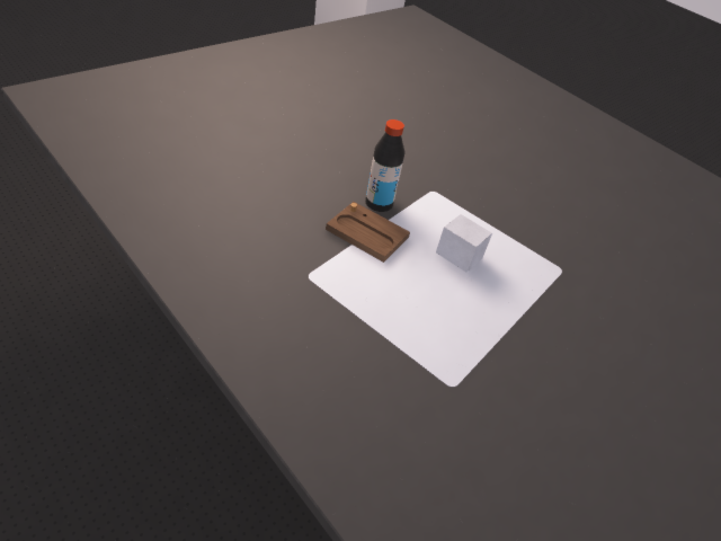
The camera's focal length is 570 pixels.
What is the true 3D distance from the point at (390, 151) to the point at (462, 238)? 18.8 centimetres
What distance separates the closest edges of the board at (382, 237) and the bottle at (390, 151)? 2.0 centimetres
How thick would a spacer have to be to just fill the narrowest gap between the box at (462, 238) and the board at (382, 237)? 5.5 centimetres
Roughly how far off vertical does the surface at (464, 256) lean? 0°
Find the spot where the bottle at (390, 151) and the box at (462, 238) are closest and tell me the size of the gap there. 12.5 centimetres
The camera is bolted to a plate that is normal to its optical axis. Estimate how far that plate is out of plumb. 45°
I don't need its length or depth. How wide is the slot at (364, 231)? 3.5 centimetres
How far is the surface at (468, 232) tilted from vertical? 89°
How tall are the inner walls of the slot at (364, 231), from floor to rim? 0.7 centimetres
